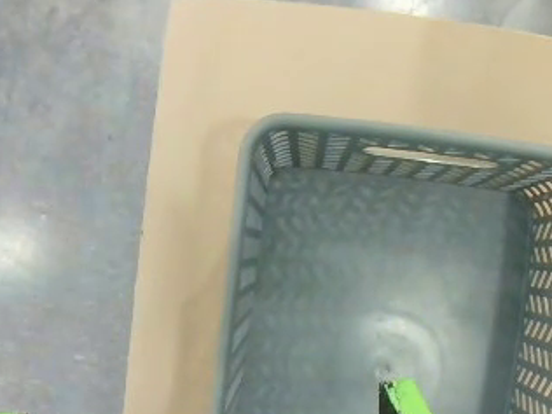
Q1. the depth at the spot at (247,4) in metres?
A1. 0.47 m

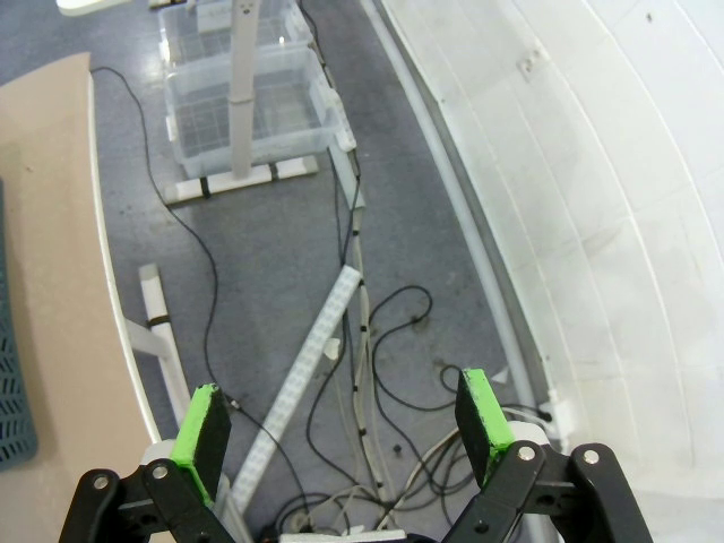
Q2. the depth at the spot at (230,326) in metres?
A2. 1.16 m

